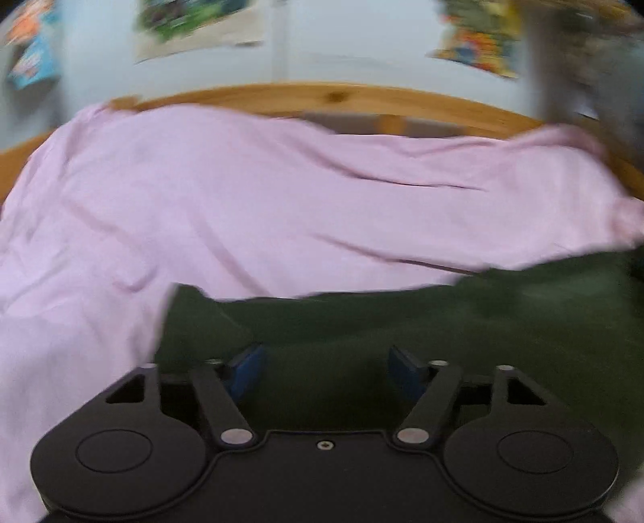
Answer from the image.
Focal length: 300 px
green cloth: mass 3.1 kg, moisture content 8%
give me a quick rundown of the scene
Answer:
A pink cloth is draped in front of a curved wooden rail, with a dark green cloth lying nearer the camera. Colourful pictures or decorations hang on the pale wall behind, and the black gripper shows along the bottom.
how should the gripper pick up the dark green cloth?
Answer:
Pinch a raised fold or edge and lift slowly so it doesn't drag the fabric beneath it.
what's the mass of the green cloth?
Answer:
The green cloth has a mass of 3.1 kg.
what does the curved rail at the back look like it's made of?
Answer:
It looks like light-coloured wood with a visible knot.
The pink sheet at pixel column 241, row 209 and the point at column 134, row 103: distance? Use a full sentence.
Answer:
From the pink sheet at pixel column 241, row 209 to the point at column 134, row 103 it is 398 millimetres.
Seen from the camera, which is farther off, the point at column 318, row 173 or the point at column 161, row 441? Use a full sentence.
Answer:
Comparing how far the point at column 318, row 173 and the point at column 161, row 441 are from the camera, the farther is the point at column 318, row 173.
